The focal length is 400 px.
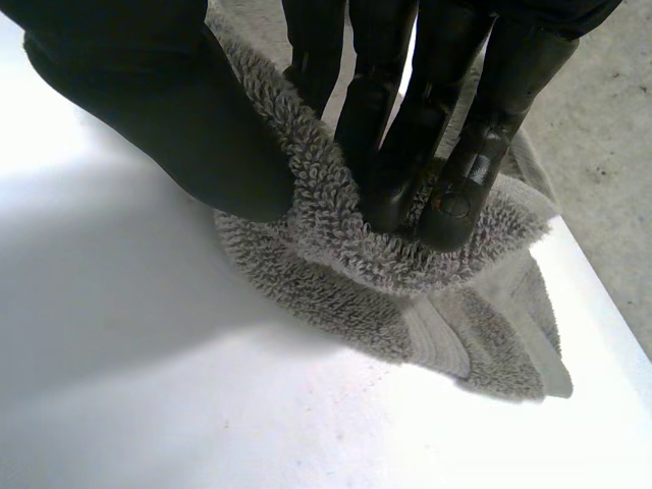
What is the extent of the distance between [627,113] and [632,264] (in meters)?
0.214

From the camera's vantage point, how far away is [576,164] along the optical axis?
601 millimetres

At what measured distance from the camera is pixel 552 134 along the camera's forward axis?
614mm

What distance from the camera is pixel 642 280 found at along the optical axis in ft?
1.877

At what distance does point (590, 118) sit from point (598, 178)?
0.088m

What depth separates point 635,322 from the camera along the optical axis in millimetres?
585

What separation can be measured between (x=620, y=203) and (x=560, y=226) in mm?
83

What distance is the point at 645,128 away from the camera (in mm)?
543

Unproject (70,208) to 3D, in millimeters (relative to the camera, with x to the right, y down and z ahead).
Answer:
(-88, -12, 140)

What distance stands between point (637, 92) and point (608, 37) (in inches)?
3.41

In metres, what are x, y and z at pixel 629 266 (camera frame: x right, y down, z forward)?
(0.447, 0.037, 0.579)

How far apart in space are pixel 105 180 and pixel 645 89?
671 millimetres

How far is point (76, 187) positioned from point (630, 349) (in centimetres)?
68.9

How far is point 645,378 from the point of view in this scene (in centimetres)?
55.0

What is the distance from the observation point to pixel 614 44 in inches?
21.62

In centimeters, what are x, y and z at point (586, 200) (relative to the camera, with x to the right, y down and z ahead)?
(39.8, -6.2, 60.0)

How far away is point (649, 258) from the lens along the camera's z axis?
56.3 cm

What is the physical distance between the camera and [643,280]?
57.1 cm
